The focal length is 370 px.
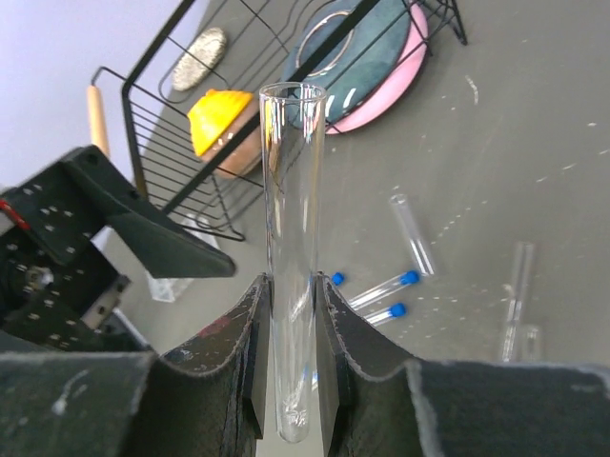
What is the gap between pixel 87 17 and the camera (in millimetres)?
716

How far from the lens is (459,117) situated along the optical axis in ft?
1.329

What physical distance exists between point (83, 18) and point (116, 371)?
900 millimetres

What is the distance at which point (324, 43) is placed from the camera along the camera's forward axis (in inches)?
13.41

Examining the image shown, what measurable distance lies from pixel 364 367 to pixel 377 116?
449 mm

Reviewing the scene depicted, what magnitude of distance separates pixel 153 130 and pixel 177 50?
0.192m

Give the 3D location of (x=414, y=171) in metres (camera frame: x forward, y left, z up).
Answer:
(0.422, -0.123, 0.068)

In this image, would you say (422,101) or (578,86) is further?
(422,101)

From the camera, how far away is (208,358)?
72 millimetres

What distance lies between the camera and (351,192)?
46.7 cm

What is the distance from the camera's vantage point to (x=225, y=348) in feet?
0.256

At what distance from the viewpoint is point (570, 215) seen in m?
0.320

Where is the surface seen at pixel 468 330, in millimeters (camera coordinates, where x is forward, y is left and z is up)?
(346, -152, -92)

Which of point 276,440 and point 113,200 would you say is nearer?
point 113,200

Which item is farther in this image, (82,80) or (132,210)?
(82,80)

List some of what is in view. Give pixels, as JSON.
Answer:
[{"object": "glass test tube", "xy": [294, 190]}]

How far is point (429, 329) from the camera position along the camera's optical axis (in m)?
0.367

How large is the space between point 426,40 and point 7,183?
0.779 m
